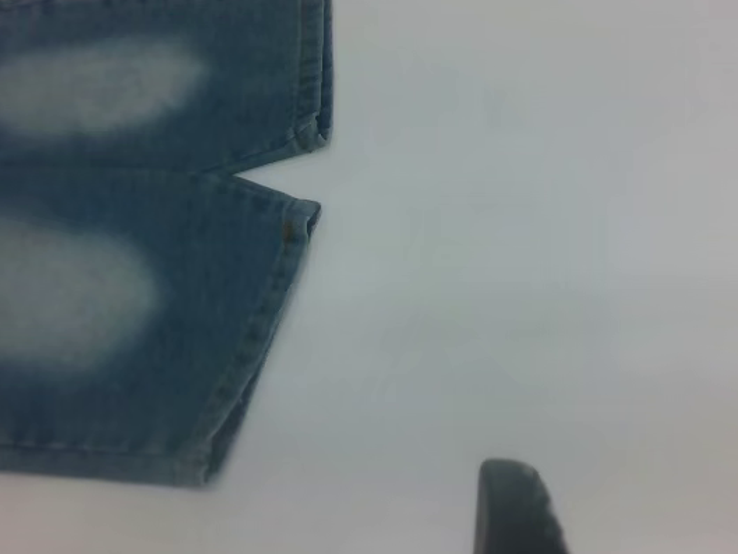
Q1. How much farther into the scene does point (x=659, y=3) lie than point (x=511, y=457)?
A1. 0.147 metres

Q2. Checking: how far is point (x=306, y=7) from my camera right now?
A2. 0.619 metres

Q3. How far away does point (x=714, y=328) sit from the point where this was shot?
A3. 0.443 metres

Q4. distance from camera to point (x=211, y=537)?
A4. 0.419 metres

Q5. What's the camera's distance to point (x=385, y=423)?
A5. 0.440 metres

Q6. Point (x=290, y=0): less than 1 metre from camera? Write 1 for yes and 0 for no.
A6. 1

